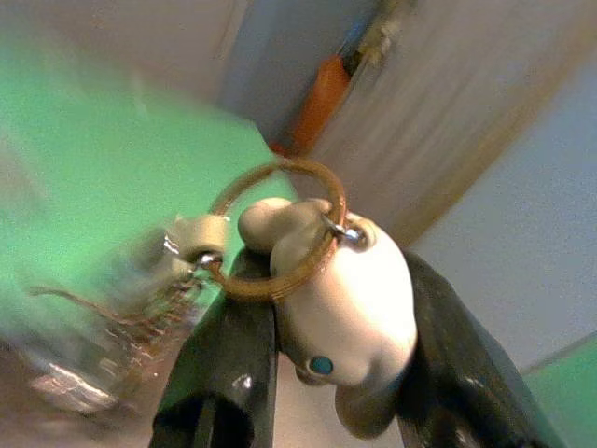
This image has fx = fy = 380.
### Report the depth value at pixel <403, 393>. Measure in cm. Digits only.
6.8

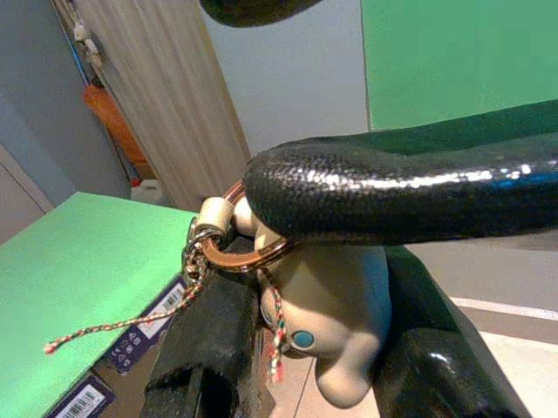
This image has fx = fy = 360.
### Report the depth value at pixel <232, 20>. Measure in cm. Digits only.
8.5

